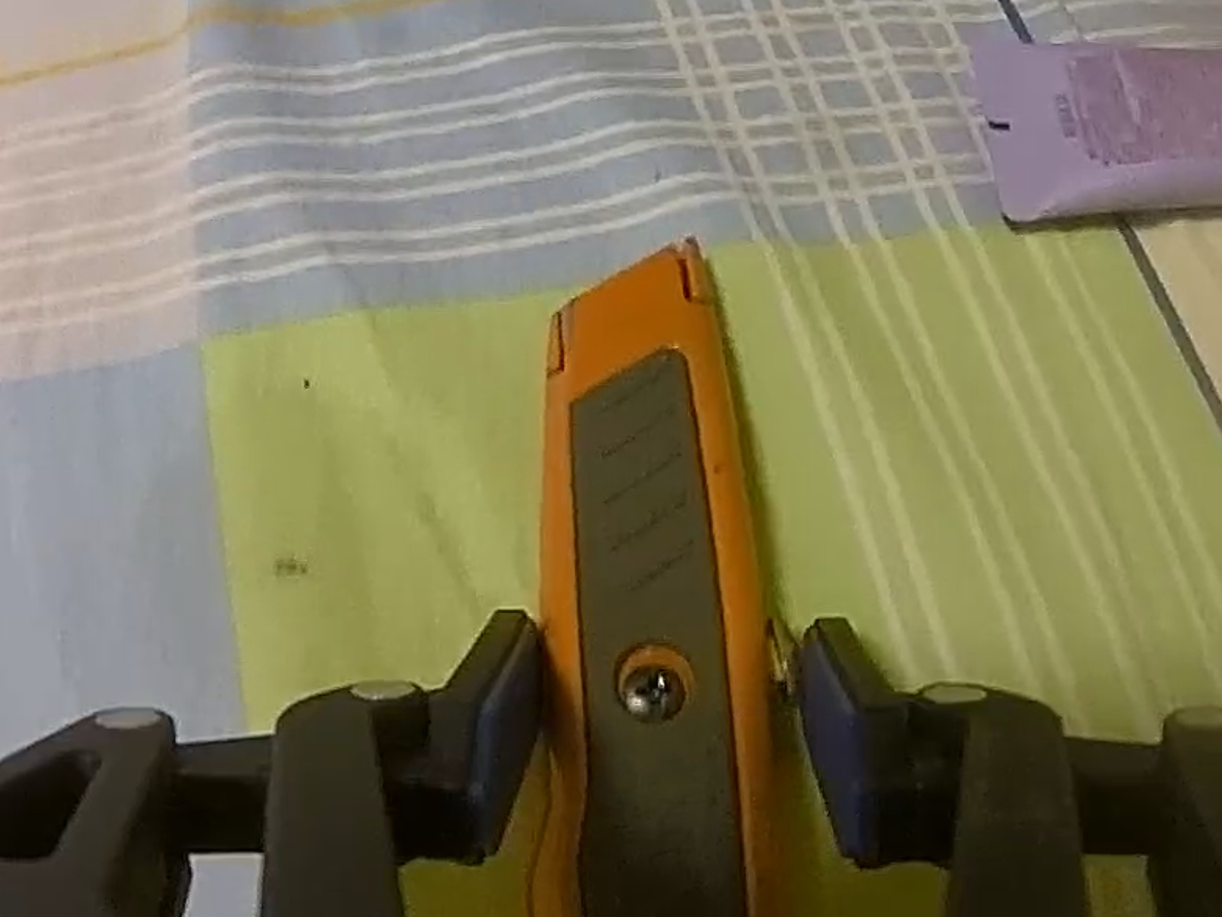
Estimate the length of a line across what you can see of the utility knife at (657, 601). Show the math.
Physical size ≈ 3.0 cm
Endpoints: (539, 601), (766, 601)
Apparent size = 766 − 539 = 227 px
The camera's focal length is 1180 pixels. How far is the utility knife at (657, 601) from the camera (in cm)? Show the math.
Distance from the camera = focal length × physical size / apparent size = 1180 × 3.0 / 227 = 15.6 cm
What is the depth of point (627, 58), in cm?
23.0
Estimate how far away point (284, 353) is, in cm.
19.2
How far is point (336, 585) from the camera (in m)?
0.174
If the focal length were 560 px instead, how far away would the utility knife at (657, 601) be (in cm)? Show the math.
Distance from the camera = focal length × physical size / apparent size = 560 × 3.0 / 227 = 7.4 cm
